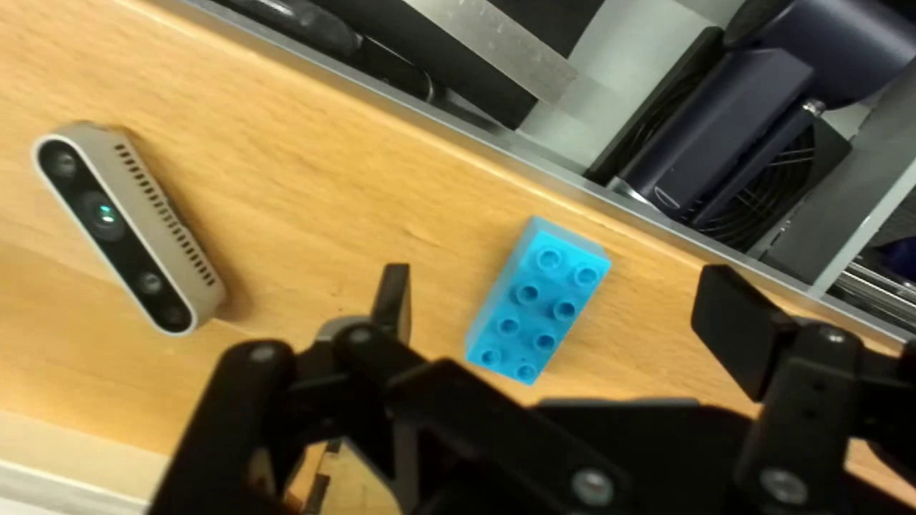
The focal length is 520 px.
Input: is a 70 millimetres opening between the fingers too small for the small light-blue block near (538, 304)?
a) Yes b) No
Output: b) No
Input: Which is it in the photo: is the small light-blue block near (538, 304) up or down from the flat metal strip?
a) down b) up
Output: a) down
